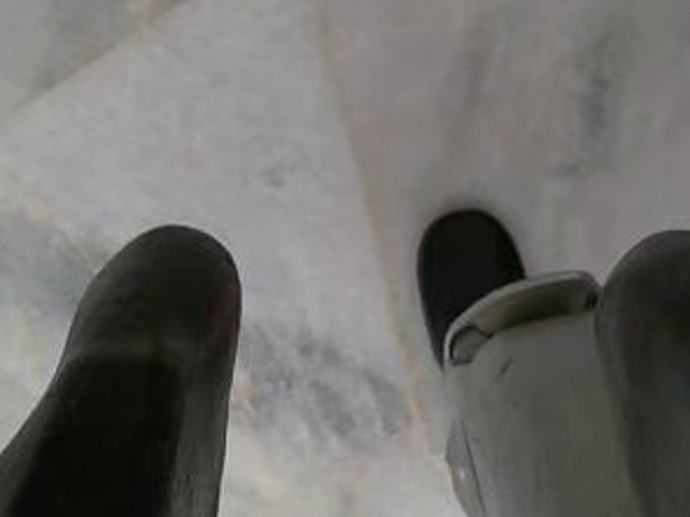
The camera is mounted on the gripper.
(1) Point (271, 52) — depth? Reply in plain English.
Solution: The camera is 63.3 cm from point (271, 52).
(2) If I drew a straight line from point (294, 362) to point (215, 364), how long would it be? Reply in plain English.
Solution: It comes to 56.9 cm.
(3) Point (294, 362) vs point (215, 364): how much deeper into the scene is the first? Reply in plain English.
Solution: About 56.5 cm further away.
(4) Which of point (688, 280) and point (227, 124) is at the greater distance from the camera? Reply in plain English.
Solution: Point (227, 124) is more distant.
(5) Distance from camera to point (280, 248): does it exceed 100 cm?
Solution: No.
